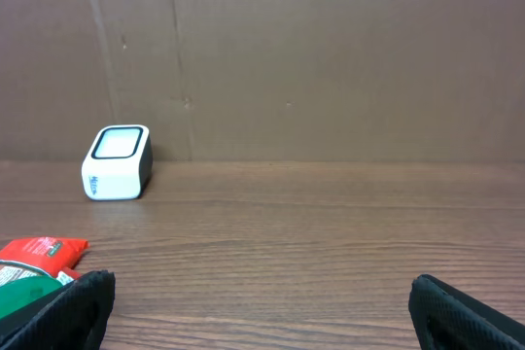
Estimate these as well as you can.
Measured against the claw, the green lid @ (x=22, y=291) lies left.
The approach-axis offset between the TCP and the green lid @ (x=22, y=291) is 0.098 metres.
